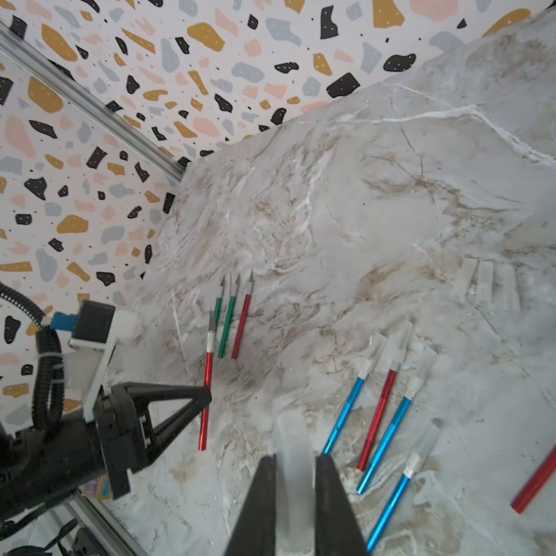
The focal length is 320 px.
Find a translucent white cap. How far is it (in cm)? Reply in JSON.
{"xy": [378, 339], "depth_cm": 34.4}
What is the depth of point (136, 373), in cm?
63.5
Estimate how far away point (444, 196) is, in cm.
36.9
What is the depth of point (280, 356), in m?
0.428
